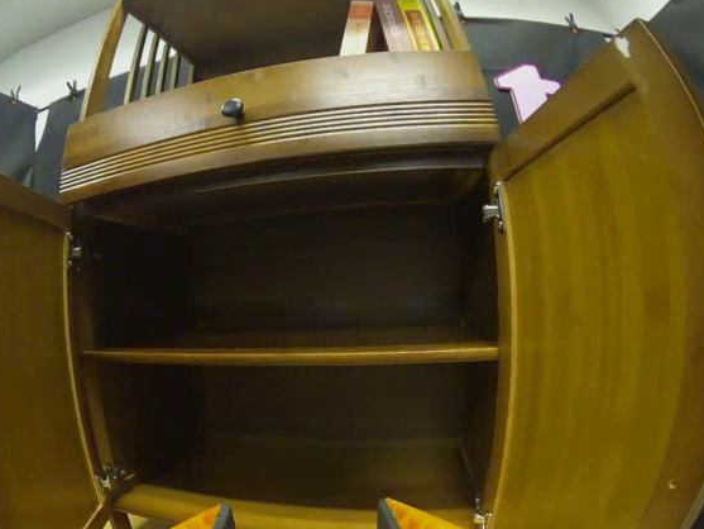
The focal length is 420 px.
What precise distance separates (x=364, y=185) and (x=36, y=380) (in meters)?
0.527

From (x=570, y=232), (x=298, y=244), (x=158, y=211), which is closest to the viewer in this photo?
(x=570, y=232)

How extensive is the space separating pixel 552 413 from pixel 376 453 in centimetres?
58.1

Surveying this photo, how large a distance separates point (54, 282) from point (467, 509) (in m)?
0.717

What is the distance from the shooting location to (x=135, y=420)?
608 mm

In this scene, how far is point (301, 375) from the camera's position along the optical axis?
86.0 cm

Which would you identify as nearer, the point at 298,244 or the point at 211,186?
the point at 211,186

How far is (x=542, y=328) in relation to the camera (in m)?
0.322

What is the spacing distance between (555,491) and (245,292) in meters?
0.766

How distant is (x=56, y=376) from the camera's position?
0.421 metres

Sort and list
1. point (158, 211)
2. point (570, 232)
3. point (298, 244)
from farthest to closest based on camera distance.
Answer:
point (298, 244) > point (158, 211) > point (570, 232)

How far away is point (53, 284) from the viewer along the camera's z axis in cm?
45.1

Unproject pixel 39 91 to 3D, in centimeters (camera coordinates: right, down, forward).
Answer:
(-126.7, -92.1, 120.4)

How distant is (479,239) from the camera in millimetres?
571

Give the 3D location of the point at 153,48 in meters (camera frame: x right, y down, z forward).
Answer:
(-0.444, -0.622, 0.772)

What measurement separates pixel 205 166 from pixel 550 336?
0.432 meters

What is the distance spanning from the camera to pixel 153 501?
1.638 feet

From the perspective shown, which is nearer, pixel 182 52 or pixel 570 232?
pixel 570 232

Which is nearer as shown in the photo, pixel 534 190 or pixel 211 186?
pixel 534 190

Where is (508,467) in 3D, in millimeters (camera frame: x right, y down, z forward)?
(178, 234, 359)

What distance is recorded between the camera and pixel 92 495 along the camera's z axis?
1.385 ft

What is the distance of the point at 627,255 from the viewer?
198mm

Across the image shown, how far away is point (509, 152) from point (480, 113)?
102 mm
